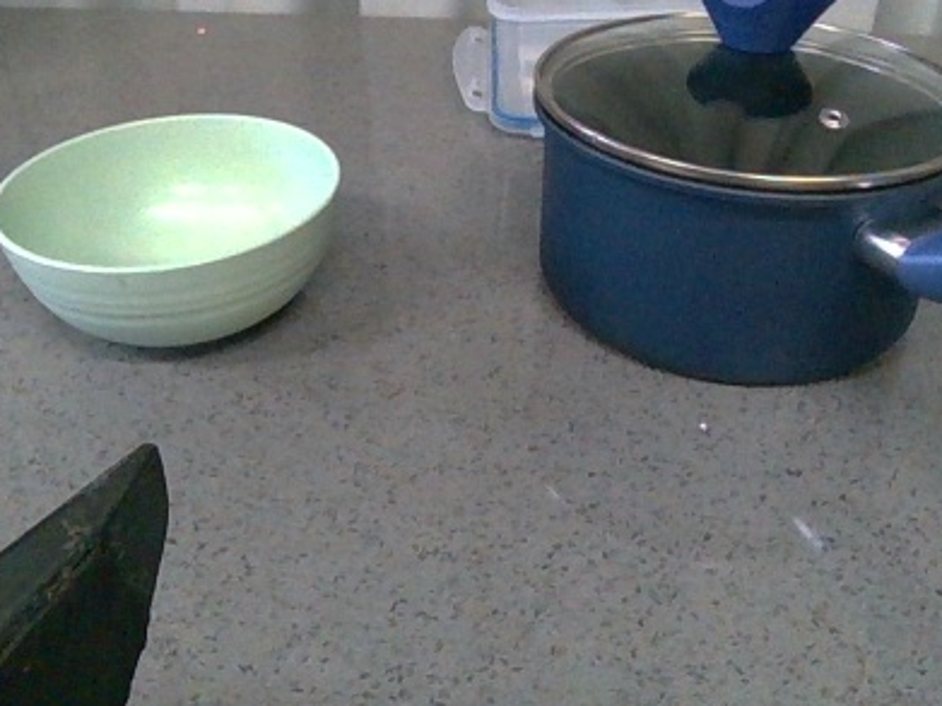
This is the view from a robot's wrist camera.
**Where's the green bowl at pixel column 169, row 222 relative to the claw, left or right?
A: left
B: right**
A

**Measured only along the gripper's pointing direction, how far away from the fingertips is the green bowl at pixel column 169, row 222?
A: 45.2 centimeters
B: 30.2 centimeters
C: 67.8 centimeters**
B

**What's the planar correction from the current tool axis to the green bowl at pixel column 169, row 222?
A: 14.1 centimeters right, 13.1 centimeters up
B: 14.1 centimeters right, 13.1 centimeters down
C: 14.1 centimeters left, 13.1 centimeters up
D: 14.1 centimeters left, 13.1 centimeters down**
D

